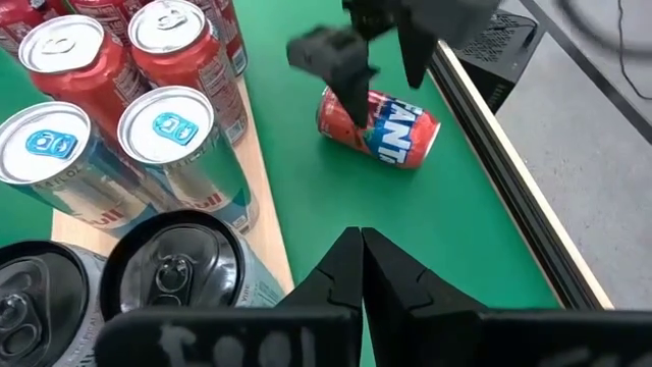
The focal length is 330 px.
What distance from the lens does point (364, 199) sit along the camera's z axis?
0.356 meters

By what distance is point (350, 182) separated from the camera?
365 mm

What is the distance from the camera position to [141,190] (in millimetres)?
222

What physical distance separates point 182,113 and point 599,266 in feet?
5.046

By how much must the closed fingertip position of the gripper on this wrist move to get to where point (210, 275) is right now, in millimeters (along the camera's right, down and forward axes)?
(-55, 15, 13)

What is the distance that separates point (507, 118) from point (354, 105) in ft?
4.843

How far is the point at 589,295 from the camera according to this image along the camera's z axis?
30.5 centimetres

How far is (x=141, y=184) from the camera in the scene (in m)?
0.221

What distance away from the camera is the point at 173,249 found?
0.414 feet

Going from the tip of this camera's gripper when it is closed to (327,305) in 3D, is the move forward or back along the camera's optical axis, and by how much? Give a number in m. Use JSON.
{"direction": "back", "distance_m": 0.051}

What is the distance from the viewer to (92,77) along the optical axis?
21.9 cm

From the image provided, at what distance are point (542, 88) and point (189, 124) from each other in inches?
73.30

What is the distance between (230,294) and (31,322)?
72 millimetres

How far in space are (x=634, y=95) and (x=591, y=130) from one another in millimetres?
351

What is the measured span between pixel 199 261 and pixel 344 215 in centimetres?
23.3

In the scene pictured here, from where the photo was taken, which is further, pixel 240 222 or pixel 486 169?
pixel 486 169

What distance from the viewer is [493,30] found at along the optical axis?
0.860 metres

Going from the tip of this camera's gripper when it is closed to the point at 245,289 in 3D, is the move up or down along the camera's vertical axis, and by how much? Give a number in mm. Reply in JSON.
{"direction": "down", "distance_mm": 19}

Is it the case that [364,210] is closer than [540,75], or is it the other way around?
[364,210]

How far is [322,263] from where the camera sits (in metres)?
0.078

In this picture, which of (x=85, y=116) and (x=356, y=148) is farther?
(x=356, y=148)

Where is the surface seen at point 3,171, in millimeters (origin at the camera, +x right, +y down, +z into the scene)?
(-166, -7, 167)

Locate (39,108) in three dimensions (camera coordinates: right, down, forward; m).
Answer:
(-0.163, -0.043, 0.183)

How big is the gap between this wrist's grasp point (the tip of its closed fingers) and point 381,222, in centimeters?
24.1

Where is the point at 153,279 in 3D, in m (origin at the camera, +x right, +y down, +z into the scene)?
(-0.065, 0.034, 0.121)

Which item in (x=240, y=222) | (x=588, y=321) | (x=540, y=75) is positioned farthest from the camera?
(x=540, y=75)

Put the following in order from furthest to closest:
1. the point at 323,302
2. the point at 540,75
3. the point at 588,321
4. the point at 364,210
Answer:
the point at 540,75
the point at 364,210
the point at 323,302
the point at 588,321
